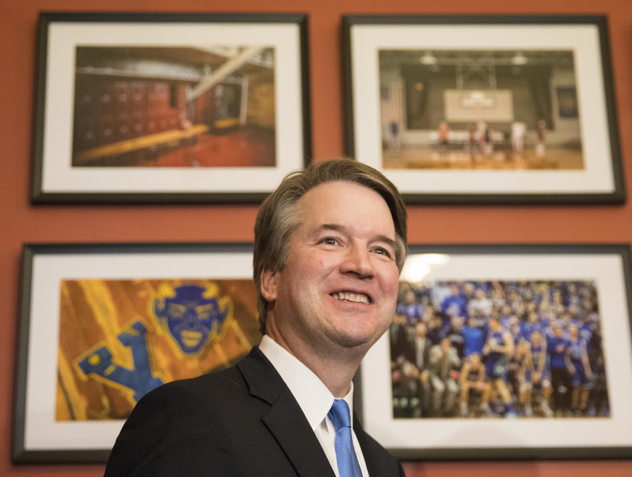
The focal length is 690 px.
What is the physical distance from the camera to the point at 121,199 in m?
2.26

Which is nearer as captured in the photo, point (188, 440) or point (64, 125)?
point (188, 440)

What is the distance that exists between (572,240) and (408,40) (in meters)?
0.92

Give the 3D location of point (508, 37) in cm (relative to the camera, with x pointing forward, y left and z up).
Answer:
(252, -70, 74)

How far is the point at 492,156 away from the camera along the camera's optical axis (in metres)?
2.41

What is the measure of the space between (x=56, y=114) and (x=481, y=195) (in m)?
1.47

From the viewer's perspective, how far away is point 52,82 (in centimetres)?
234

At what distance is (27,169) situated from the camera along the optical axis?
2295mm

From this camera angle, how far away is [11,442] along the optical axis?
6.74 feet

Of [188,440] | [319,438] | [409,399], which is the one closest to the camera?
[188,440]

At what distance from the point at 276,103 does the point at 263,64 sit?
0.51 ft

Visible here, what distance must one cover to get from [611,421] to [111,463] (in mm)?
1630

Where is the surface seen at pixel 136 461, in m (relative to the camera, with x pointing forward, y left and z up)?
(1.24, 0.32, -0.40)

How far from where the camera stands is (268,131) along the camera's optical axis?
7.76ft

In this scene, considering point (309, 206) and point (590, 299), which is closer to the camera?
point (309, 206)

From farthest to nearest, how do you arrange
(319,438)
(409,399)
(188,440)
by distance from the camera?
(409,399), (319,438), (188,440)

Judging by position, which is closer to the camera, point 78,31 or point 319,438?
point 319,438

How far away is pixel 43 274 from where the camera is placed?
2195mm

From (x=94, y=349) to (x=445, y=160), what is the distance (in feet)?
4.33

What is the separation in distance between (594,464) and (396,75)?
4.79 ft

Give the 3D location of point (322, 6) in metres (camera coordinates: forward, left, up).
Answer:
(2.53, -0.02, 0.85)

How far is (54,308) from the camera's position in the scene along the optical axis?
2172mm

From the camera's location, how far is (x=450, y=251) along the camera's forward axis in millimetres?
2311
